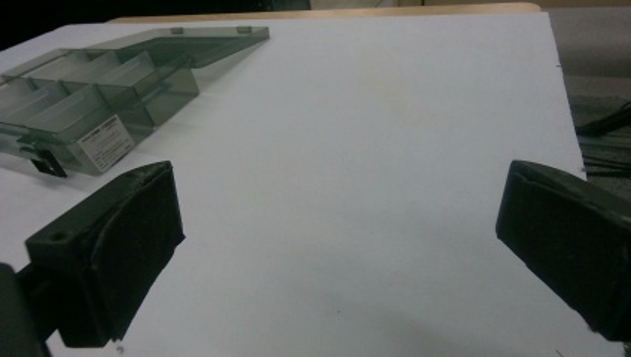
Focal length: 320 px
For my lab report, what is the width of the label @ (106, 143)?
3.2 centimetres
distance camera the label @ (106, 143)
23.9 centimetres
